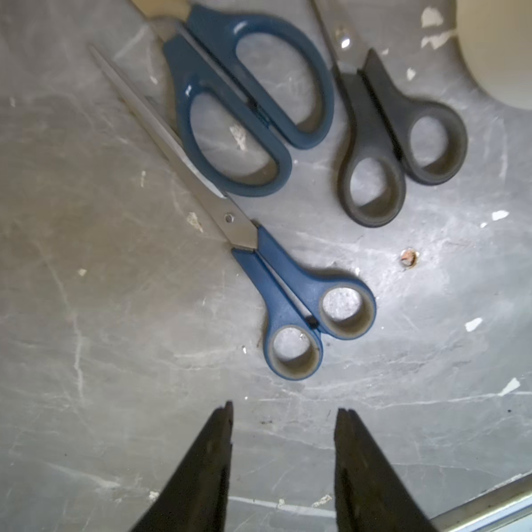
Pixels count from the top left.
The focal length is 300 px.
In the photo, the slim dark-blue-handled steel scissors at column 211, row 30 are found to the left of the gripper.
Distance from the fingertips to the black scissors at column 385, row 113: 124 millimeters.
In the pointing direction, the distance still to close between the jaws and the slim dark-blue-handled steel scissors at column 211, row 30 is 80 millimeters.
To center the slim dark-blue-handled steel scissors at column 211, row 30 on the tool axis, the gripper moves 27 millimeters left and 110 millimeters up.
